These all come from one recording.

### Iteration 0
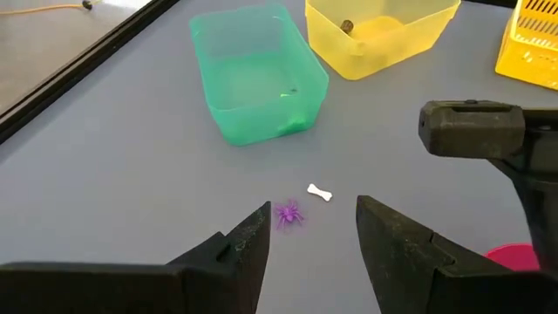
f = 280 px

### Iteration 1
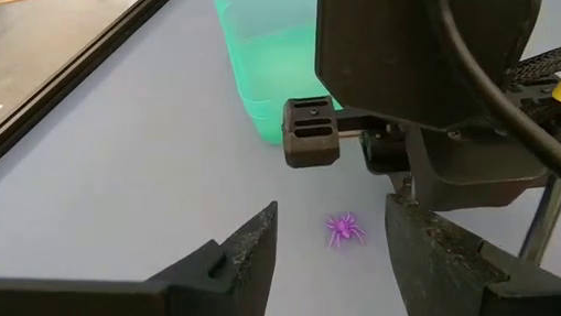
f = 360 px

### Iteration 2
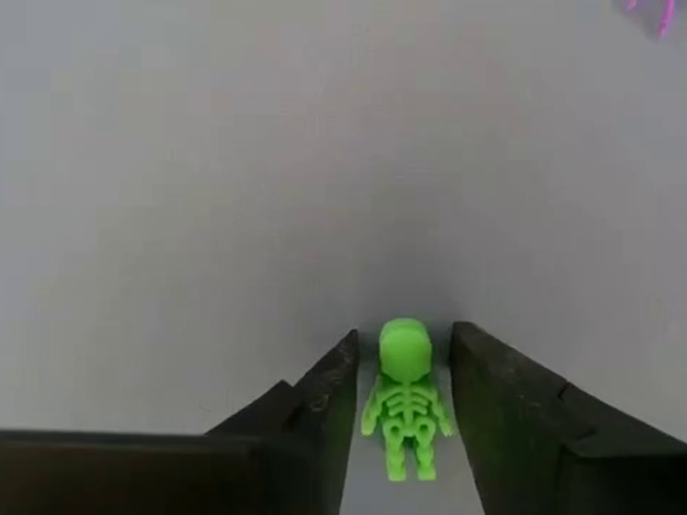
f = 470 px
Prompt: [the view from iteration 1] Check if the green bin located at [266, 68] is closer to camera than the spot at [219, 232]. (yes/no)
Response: no

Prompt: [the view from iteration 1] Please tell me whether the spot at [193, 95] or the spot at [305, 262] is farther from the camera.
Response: the spot at [193, 95]

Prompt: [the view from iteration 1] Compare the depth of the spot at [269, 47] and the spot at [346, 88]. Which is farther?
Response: the spot at [269, 47]

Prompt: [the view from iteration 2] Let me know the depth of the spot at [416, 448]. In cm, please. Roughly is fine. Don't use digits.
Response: ten centimetres

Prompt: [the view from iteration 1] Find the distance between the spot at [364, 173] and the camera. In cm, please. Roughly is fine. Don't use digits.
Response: thirty-one centimetres

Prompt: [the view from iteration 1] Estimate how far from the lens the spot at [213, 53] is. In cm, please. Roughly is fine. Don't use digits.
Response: forty-two centimetres

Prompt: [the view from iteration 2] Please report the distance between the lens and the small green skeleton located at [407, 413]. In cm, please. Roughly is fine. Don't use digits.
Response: ten centimetres

